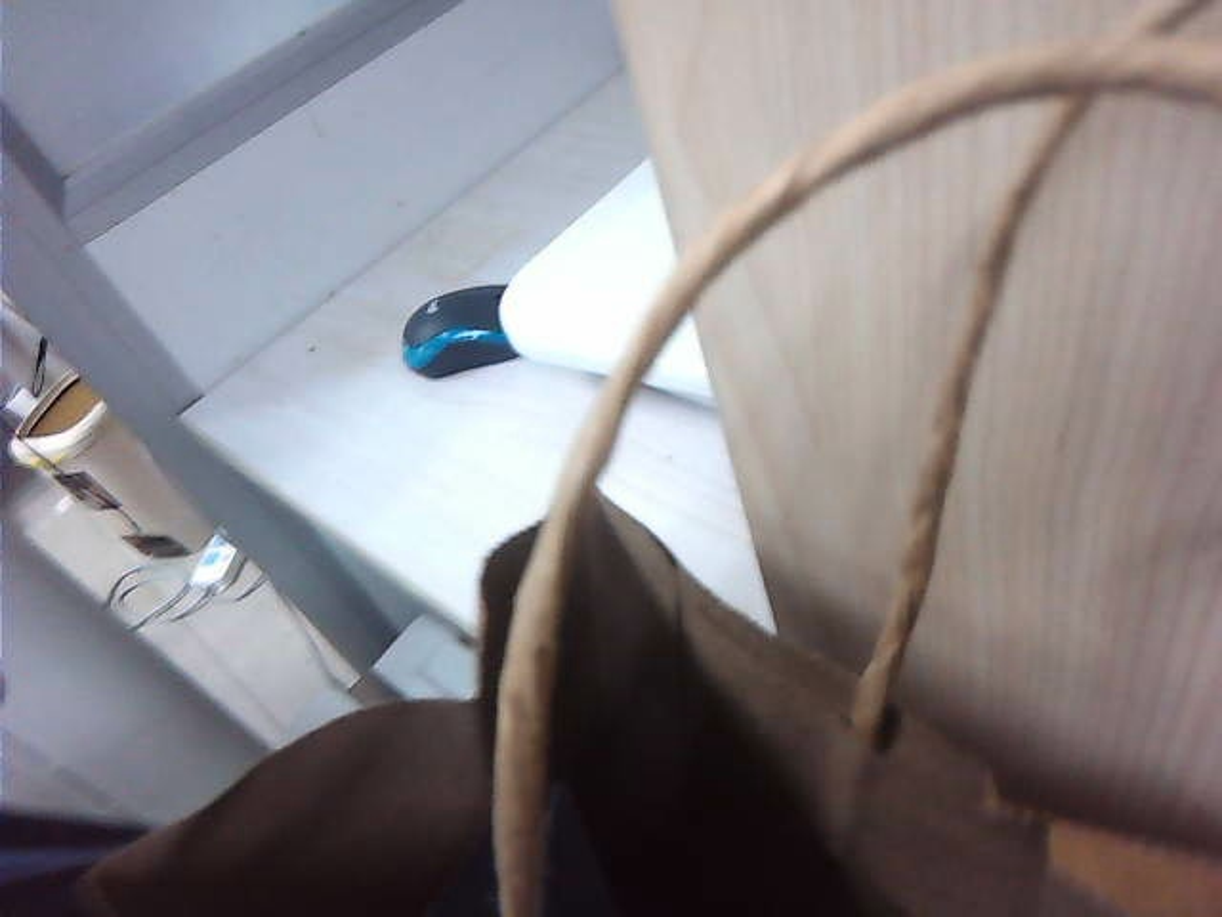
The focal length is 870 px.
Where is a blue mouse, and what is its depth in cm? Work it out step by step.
Position in the image: (459, 335)
Endpoints: (446, 292), (465, 368)
Size in pixels = √((465 - 446)² + (368 - 292)²) = 78 px
True size ≈ 5.0 cm
Depth = focal length · true size / size in pixels = 870 · 5.0 / 78 = 55.8 cm
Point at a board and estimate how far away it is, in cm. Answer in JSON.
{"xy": [1033, 383], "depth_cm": 10.6}
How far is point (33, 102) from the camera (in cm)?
50.4
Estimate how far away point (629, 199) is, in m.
0.532
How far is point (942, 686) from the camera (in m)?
0.167
